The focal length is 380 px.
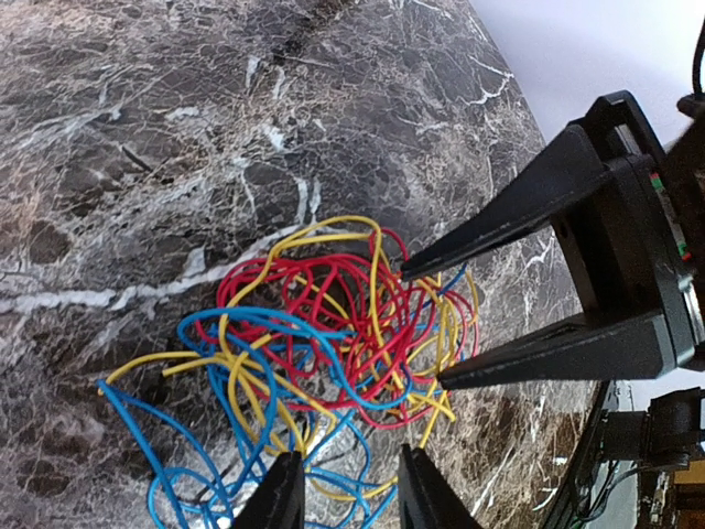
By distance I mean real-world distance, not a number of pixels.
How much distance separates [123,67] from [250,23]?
0.08 m

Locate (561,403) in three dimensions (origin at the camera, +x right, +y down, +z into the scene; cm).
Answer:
(21.5, 13.6, 31.4)

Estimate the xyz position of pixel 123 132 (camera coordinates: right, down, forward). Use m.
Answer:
(-0.090, -0.055, 0.131)

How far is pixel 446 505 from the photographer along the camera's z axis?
64mm

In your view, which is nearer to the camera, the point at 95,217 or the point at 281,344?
the point at 95,217

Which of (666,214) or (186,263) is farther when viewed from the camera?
(186,263)

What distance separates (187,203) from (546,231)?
1.132 ft

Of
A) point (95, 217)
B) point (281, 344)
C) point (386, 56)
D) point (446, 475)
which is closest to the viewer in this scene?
point (95, 217)

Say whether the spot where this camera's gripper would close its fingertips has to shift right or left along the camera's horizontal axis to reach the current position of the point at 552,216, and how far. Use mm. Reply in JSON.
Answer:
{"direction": "right", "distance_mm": 65}

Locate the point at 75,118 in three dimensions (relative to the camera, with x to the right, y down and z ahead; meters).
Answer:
(-0.108, -0.060, 0.118)

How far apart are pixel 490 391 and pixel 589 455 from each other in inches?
9.36

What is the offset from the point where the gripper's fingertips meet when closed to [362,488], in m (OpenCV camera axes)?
(0.007, 0.055, 0.071)

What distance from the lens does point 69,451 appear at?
9.7cm

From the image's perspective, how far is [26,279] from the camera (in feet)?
0.33

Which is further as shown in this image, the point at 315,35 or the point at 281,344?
the point at 315,35

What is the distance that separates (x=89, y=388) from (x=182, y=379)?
36mm

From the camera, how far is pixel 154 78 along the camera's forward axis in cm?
14.2

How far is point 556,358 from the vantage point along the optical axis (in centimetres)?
10.0

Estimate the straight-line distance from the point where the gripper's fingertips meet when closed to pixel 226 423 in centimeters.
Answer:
6.5

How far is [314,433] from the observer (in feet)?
0.51

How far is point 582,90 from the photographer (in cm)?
41.0

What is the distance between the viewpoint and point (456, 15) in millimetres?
353

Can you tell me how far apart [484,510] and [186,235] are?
25.9 cm

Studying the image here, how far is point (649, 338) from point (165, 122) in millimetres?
196

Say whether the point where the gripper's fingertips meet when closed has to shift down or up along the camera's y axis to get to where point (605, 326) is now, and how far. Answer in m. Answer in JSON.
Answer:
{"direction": "up", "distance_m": 0.036}

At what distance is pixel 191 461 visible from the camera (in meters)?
0.12

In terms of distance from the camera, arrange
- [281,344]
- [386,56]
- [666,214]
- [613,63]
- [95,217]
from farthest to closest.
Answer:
[613,63] > [386,56] > [281,344] > [95,217] > [666,214]
